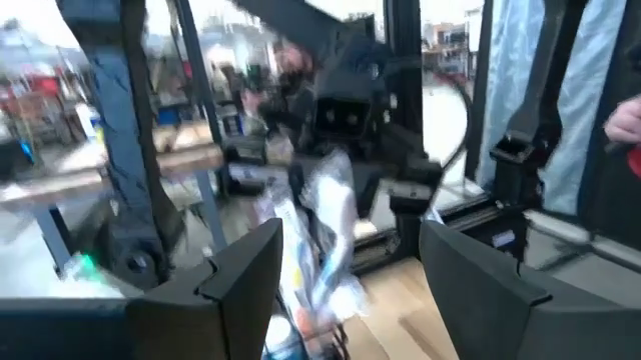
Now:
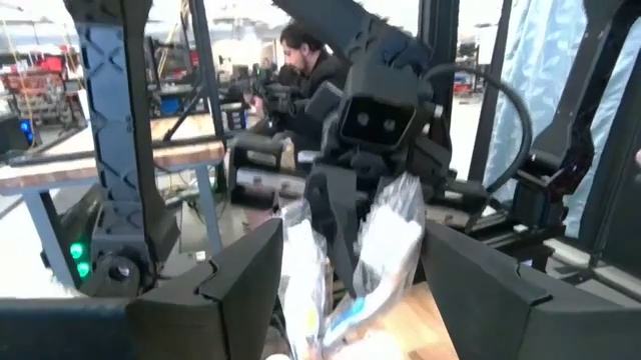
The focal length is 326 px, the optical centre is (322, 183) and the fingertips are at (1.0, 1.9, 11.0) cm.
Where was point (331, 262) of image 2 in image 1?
[312, 237]
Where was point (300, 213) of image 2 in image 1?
[284, 196]
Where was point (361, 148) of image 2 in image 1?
[331, 140]
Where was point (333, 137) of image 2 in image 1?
[308, 132]
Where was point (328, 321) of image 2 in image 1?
[312, 279]
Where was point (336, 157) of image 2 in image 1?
[311, 149]
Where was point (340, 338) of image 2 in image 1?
[325, 294]
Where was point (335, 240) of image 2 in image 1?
[314, 218]
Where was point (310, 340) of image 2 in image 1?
[300, 298]
